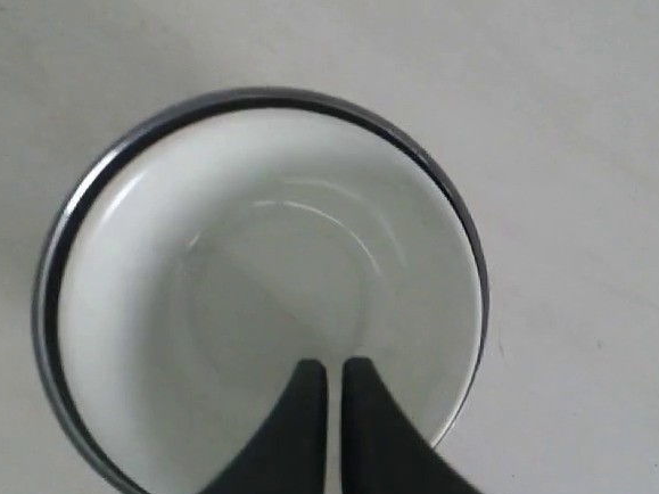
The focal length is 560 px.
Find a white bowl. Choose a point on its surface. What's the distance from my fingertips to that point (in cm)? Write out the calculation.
Where the fingertips would meet: at (335, 399), depth ≈ 12.0 cm
White bowl: at (262, 230), depth ≈ 23.8 cm
Ahead = object depth − fingertip depth = 23.8 − 12.0 = 11.8 cm
Right of the fingertips ≈ -3.1 cm
Down from the fingertips ≈ -4.0 cm
Distance = √(ahead² + right² + down²) = √(11.8² + (-3.1)² + (-4.0)²) = 12.8 cm
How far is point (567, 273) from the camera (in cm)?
27.0
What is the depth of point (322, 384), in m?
0.105
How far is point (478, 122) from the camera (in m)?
0.269
